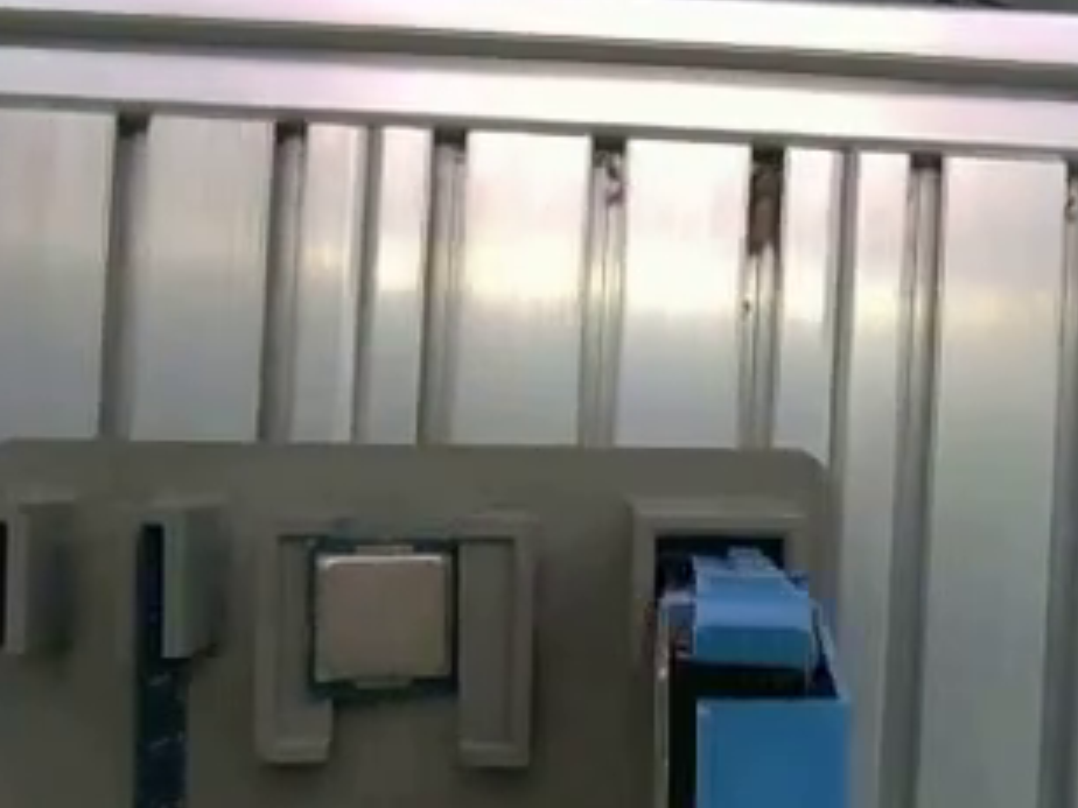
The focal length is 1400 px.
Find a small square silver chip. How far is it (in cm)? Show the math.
Location: (383, 613)
Edge pixels: (313, 617), (453, 617)
Size in the image = 453 − 313 = 140 px
True size ≈ 3.2 cm
Depth = focal length × true size ÷ size in the image = 1400 × 3.2 ÷ 140 = 32.0 cm
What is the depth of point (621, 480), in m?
0.34
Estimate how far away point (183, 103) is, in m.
0.35
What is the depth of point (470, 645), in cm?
32.9
